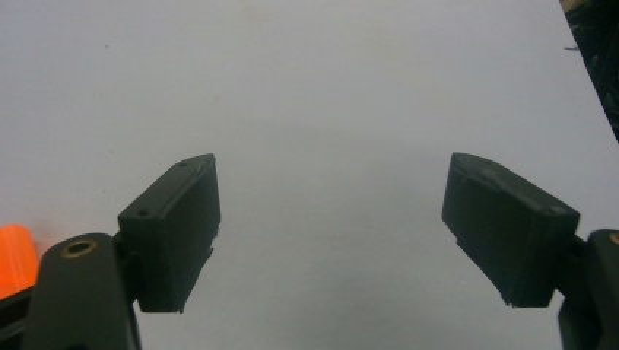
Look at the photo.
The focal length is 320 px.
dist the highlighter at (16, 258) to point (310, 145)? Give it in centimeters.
14.1cm
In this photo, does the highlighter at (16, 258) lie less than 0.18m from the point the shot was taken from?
yes
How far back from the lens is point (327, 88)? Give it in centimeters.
20.6cm
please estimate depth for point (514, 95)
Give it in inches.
8.1in
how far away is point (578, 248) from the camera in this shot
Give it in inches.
2.7in
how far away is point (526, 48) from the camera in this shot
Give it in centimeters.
23.0cm
